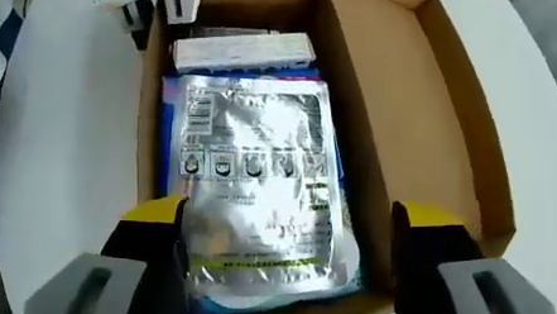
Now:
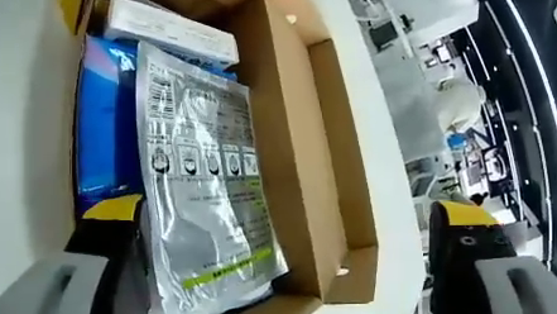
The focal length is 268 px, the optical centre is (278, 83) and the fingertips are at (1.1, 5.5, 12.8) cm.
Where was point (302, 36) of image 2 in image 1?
[400, 2]
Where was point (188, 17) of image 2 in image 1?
[271, 28]
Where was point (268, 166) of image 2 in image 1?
[355, 157]
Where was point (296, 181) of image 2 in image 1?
[378, 170]
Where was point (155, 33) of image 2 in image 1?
[217, 59]
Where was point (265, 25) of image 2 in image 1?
[333, 12]
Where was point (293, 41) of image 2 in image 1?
[387, 11]
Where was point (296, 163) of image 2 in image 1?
[377, 150]
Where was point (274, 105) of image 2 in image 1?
[353, 92]
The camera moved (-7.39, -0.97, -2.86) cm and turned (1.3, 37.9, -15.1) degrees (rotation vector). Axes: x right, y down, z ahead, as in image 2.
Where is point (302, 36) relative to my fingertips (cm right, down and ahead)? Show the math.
Same point in image 1: (400, 2)
Lens distortion: too large to triangulate
Depth ~ 35.7 cm
Right of the camera ~ 3.3 cm
Down from the camera ~ -6.5 cm
From the fingertips = (right, down, depth) - fingertips = (3.3, -6.5, 35.7) - (1.1, 5.5, 12.8) = (2.2, -12.0, 22.9) cm
Between the fingers? no
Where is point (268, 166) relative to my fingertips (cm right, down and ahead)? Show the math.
Same point in image 1: (355, 157)
Lens distortion: small
With the camera's turn undone = (355, 157) rotated by (-1.3, -37.9, 15.1) degrees = (147, 162)
Parallax in x = 147 - 268 = -121 px
Pixels from centre = 147 - 278 = -131 px
Depth = (focal length * move right - pixels from centre * move ahead) / parallax = (268 * (-7.39) - (-131) * (-2.86)) / (-121) = (-1980.52 - 374.66) / (-121) = -2355.18 / (-121) = 19.5 cm
Right of the camera ~ -0.7 cm
Down from the camera ~ 6.2 cm
From the fingertips = (right, down, depth) - fingertips = (-0.7, 6.2, 19.5) - (1.1, 5.5, 12.8) = (-1.8, 0.7, 6.7) cm
Between the fingers? no
